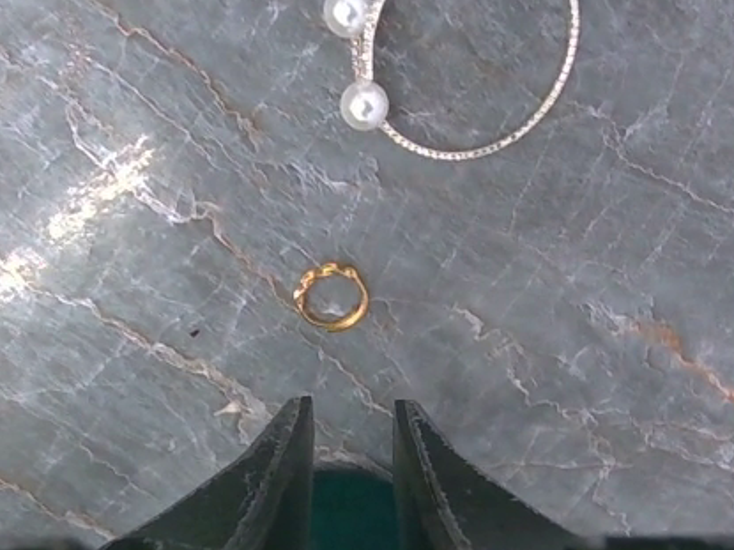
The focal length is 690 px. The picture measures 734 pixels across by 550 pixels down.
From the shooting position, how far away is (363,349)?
211 millimetres

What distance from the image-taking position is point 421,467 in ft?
0.343

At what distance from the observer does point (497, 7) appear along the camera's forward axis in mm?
175

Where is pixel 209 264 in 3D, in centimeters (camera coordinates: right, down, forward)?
(-4.3, -0.3, 19.1)

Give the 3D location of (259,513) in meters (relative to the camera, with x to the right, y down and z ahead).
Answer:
(-0.014, 0.030, 0.086)

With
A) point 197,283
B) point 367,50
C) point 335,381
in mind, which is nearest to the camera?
point 367,50

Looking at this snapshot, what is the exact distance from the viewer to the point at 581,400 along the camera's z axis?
234 millimetres

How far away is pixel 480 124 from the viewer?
0.612ft

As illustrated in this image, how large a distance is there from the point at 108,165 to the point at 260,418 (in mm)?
89

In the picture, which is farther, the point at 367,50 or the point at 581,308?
the point at 581,308

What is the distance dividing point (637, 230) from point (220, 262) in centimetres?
12.3

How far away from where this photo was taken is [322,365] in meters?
0.211

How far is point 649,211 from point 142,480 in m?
0.178

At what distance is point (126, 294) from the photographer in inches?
7.51

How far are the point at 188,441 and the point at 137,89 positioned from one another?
0.352ft

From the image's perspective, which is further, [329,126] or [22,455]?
[22,455]

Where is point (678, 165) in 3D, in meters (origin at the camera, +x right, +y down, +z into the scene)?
(0.090, -0.031, 0.201)

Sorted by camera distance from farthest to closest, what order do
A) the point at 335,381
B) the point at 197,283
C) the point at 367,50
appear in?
the point at 335,381 > the point at 197,283 > the point at 367,50

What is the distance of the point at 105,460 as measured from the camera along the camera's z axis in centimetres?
21.3

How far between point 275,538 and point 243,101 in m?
0.115

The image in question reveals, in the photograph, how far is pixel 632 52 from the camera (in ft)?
0.606

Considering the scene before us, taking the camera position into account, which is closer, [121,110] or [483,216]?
[121,110]

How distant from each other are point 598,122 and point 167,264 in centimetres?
12.4
